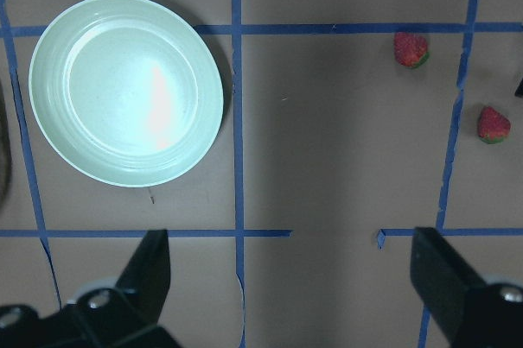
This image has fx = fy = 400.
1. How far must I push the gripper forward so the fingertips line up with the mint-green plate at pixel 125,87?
27.8 centimetres
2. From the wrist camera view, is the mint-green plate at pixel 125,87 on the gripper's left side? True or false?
true
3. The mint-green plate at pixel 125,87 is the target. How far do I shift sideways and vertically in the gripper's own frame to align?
16.0 centimetres to the left, 3.7 centimetres up
